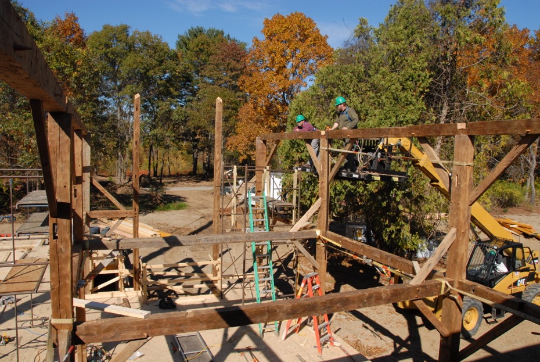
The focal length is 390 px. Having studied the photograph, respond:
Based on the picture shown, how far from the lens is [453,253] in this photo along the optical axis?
467cm

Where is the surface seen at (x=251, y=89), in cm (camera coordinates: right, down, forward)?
(-118, -568, 2438)

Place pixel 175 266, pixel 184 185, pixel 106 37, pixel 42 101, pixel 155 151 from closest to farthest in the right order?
pixel 42 101, pixel 175 266, pixel 106 37, pixel 184 185, pixel 155 151

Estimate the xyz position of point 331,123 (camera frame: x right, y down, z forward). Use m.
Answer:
(1.93, -1.80, 12.22)

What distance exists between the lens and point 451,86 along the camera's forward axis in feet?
45.5

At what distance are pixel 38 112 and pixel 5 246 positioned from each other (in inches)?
408

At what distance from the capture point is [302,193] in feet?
40.5

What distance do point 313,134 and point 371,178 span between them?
145cm

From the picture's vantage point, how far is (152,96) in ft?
101

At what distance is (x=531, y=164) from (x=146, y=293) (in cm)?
2692

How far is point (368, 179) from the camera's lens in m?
7.70

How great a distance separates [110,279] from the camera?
10.9m

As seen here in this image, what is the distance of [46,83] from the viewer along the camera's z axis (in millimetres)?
2953

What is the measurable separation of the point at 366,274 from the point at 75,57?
15.3m

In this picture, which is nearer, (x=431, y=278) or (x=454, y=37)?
(x=431, y=278)

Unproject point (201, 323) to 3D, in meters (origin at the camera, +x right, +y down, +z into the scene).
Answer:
(-0.65, 1.36, 3.71)

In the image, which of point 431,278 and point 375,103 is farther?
point 375,103

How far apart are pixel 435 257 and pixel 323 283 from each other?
10.8 feet

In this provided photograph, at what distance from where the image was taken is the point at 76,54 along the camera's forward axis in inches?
697

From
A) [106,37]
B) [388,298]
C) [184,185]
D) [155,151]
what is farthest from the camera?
[155,151]

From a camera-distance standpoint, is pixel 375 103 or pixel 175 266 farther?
pixel 375 103

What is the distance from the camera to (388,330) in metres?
9.47

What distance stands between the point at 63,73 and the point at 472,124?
17.5m
